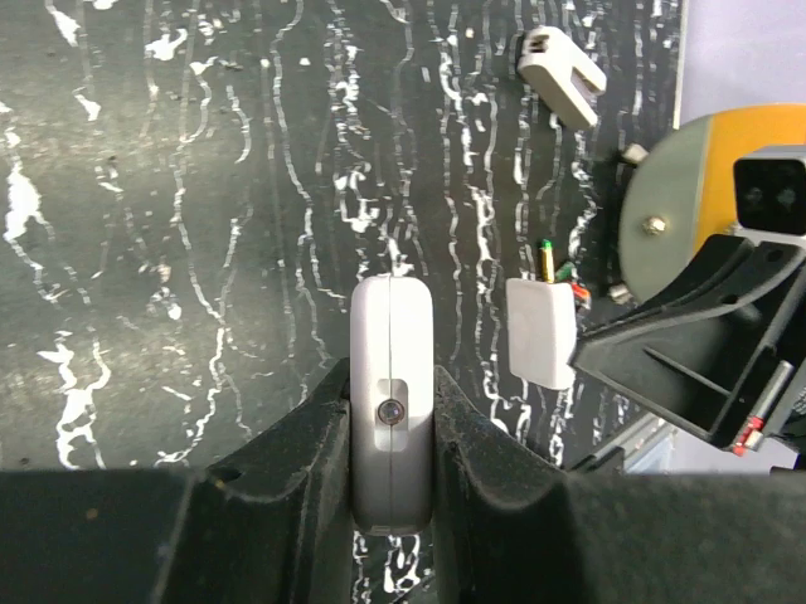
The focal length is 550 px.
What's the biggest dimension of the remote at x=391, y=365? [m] ~0.052 m.
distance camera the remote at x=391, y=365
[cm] ~11.0 cm.
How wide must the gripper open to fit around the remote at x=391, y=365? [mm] ~16 mm.
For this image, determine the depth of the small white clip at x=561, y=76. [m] ~0.454 m.
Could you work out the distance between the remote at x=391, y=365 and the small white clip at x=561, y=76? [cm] ~42.4 cm.
